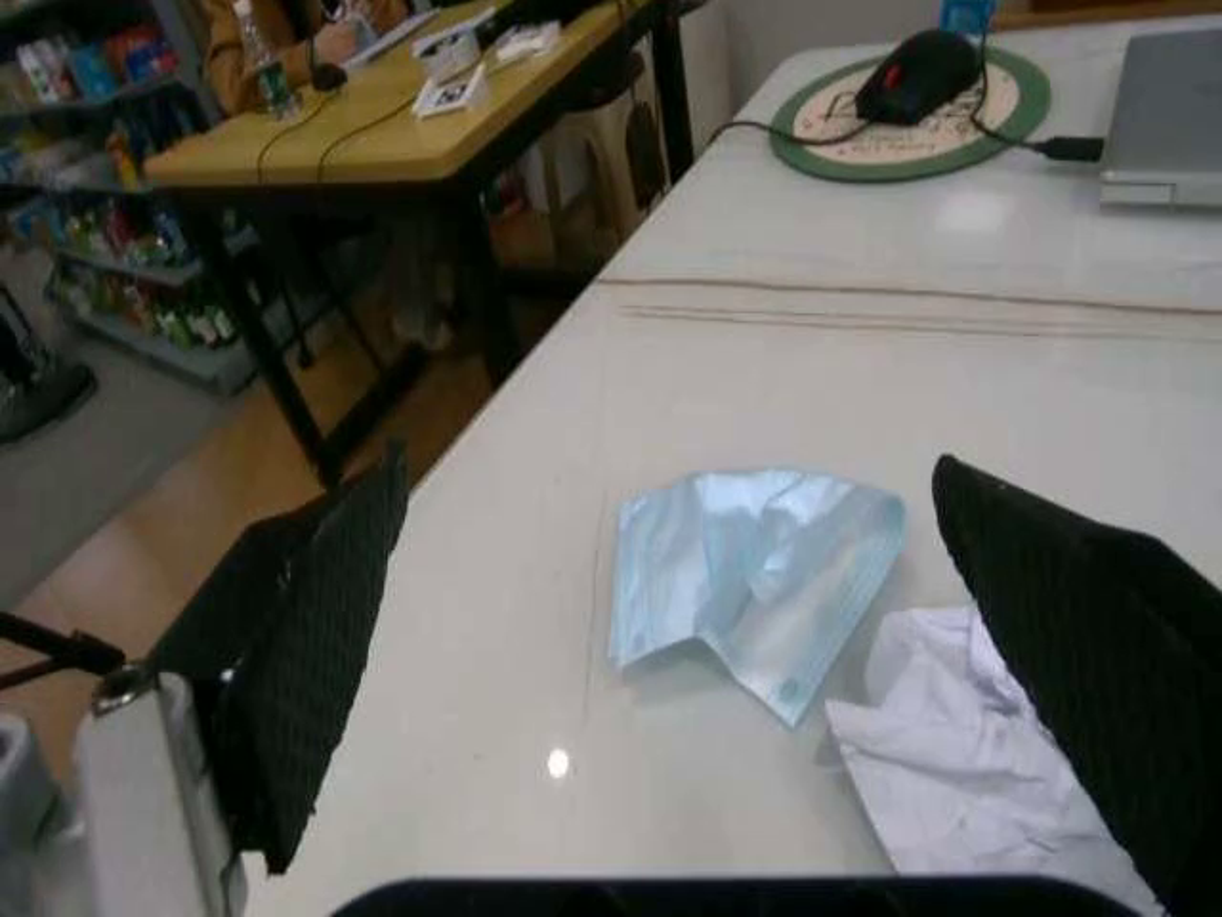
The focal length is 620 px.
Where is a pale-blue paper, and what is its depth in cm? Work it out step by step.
Pixel: (753, 574)
Edges: (618, 532), (861, 616)
Apparent size = sqrt((861 - 618)^2 + (616 - 532)^2) = 257 px
True size: about 11.7 cm
Distance = focal length * true size / apparent size = 620 * 11.7 / 257 = 28.2 cm
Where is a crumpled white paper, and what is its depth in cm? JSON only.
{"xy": [955, 767], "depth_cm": 21.9}
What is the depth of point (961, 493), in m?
0.111
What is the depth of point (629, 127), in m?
1.912
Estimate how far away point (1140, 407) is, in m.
0.287
